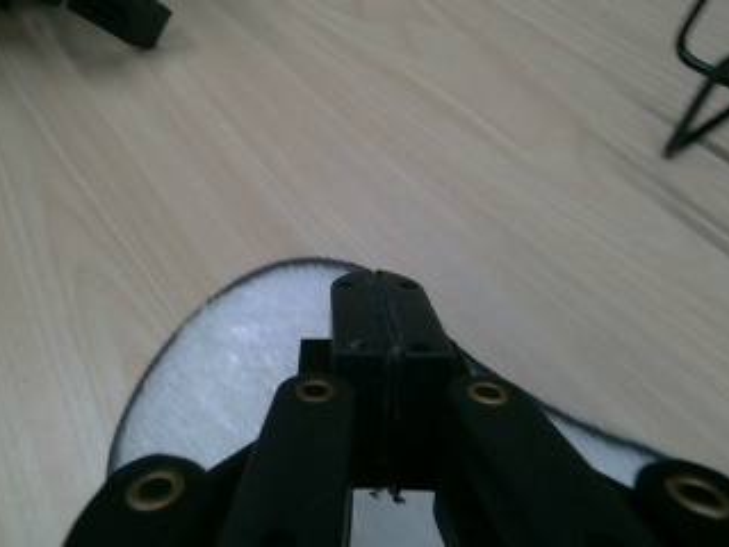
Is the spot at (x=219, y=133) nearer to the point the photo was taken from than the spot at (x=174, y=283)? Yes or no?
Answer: No.
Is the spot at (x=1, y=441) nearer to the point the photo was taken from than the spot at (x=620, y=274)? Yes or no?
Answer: Yes.
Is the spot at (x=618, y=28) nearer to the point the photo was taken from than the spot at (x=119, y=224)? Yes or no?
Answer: No.
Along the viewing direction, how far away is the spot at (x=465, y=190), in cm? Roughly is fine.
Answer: 19 cm.
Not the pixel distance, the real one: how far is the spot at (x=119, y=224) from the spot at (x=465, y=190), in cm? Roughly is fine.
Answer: 13 cm.
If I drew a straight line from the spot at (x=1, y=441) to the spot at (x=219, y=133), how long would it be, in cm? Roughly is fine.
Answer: 14 cm.
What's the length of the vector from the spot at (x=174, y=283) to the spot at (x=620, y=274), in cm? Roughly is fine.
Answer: 15 cm.
